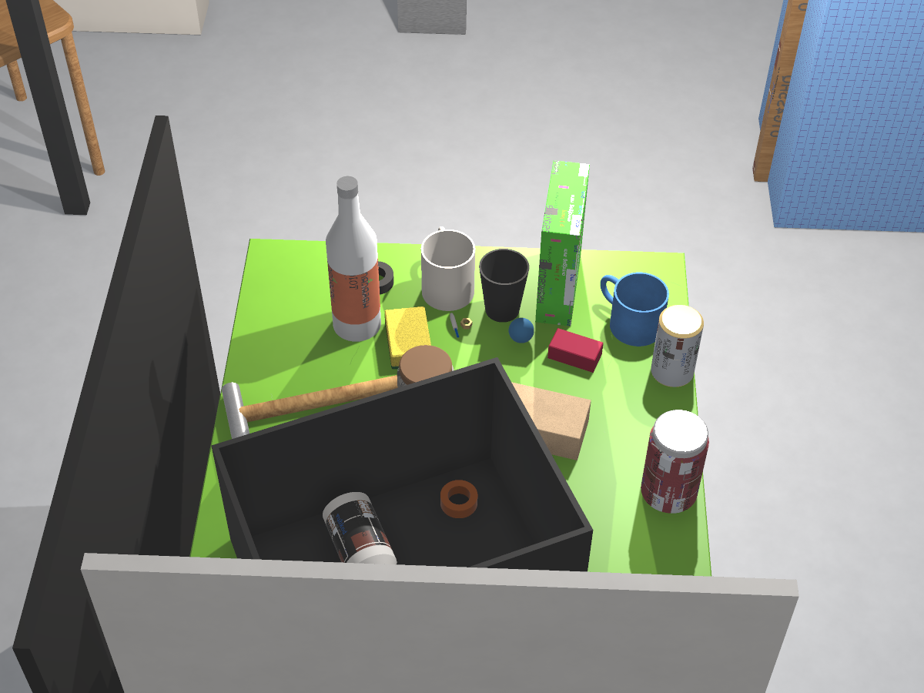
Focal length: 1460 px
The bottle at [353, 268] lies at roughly 7.1 ft from the camera.
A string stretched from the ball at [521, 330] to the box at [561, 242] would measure 0.5 ft.
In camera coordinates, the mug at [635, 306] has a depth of 7.6 ft.
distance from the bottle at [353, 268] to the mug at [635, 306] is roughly 1.6 ft
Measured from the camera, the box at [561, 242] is 7.1 ft away.
